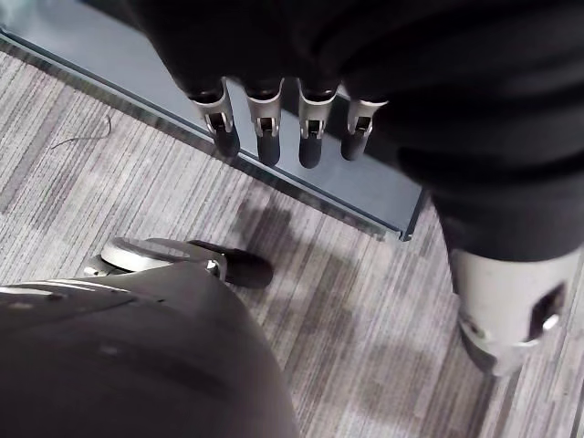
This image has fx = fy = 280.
Give me the range from the camera to the floor near (x=109, y=164).
52.5 centimetres or so.
Give me the range from the camera to the point at (x=465, y=381).
65.6 centimetres or so.
Give me the range from the camera to the point at (x=320, y=411).
58.1 centimetres or so.
